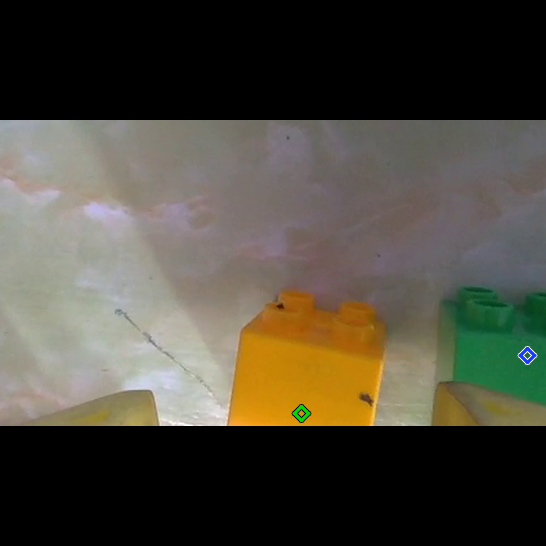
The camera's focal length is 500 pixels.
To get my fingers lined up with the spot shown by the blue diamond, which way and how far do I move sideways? Approximately 1.8 inches right.
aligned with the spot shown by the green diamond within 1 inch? Yes
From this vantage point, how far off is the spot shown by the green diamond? Maybe 4.3 inches.
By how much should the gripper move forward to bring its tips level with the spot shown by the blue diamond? 0.4 inches from the fingertips.
